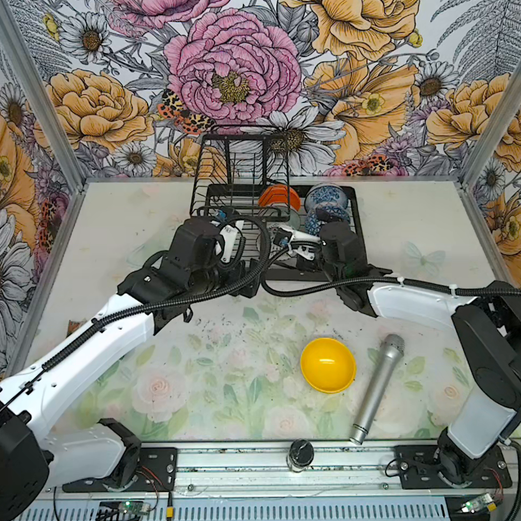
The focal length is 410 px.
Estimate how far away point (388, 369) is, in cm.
85.2
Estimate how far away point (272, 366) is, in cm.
87.9
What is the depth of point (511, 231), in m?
1.079
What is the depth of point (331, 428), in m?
0.802
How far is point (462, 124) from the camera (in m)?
1.134
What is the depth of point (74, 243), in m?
1.100
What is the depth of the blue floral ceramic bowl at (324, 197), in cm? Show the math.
Edge pixels: (304, 200), (345, 194)
Physical size ~ 11.3 cm
Size in the image = sqrt((345 - 304)**2 + (200 - 194)**2) = 41 px
Depth = focal length * physical size / size in the image = 410 * 11.3 / 41 = 113.0 cm
